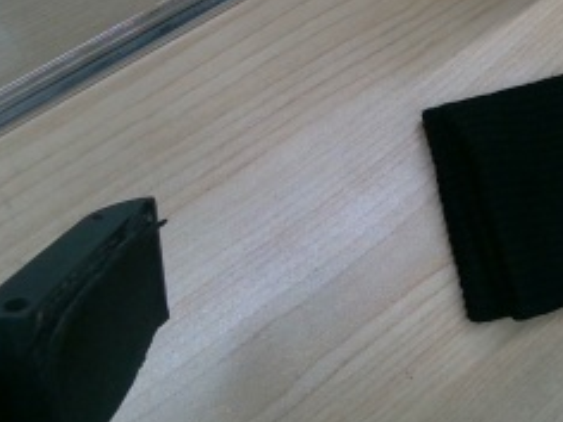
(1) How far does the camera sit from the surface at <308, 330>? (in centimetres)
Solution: 16.2 cm.
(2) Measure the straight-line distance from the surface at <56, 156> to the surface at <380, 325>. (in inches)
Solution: 4.9 in.
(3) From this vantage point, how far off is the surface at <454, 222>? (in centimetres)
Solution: 16.7 cm.
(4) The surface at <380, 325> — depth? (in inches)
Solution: 6.4 in.
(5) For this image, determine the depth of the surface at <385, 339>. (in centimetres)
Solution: 16.0 cm.
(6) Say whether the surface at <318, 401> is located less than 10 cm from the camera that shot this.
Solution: No.
